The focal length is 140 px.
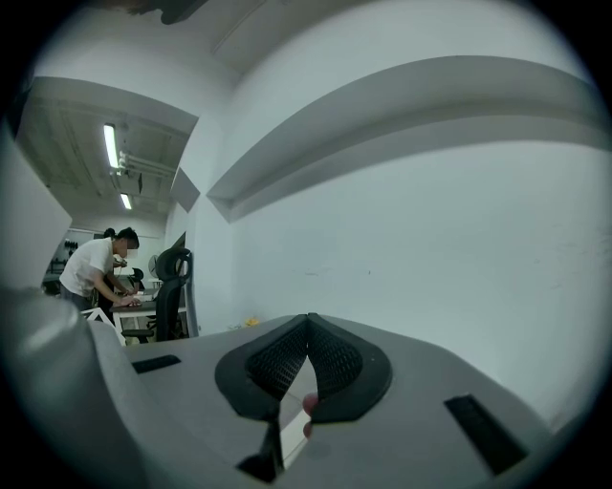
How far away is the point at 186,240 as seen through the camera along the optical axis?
2.583 feet

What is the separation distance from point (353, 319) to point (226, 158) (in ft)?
2.678

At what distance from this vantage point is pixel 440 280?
242mm

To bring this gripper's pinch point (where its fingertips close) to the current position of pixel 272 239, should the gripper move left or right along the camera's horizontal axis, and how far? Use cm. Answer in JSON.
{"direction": "left", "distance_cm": 13.2}

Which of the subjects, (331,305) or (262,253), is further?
(262,253)

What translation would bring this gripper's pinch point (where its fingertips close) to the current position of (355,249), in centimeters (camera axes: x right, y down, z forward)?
(13.2, -3.7, 26.0)

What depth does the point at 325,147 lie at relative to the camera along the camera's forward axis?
17.57 inches

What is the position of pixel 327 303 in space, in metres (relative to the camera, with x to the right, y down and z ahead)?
(0.058, 0.173, 0.397)

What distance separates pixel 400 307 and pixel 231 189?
2.808ft

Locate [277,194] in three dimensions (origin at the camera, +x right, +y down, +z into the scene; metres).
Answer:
(-0.121, -0.201, 0.566)

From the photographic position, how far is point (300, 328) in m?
0.095

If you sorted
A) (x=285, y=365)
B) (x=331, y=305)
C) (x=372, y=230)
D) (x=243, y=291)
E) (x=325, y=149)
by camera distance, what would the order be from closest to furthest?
(x=285, y=365) < (x=372, y=230) < (x=331, y=305) < (x=325, y=149) < (x=243, y=291)

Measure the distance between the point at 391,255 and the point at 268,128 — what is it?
517 millimetres

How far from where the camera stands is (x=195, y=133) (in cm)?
63.0

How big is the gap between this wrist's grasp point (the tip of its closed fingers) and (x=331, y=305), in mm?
317

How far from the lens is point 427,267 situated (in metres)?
0.262

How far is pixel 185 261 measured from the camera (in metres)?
0.621

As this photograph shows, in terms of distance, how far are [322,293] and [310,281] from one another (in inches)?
2.18

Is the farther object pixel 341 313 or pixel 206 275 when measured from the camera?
pixel 206 275

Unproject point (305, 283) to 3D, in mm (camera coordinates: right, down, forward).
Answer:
(-6, 126, 448)

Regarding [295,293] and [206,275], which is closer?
[295,293]

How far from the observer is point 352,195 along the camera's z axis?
0.383 meters

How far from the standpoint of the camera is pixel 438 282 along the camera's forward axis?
24.5cm

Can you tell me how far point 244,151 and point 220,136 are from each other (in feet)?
1.861

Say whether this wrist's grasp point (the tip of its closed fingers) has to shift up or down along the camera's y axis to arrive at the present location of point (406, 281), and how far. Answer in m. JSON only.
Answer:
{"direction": "down", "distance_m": 0.033}

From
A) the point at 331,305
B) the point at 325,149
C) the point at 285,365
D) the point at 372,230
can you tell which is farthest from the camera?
the point at 325,149

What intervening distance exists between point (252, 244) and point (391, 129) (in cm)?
67.3
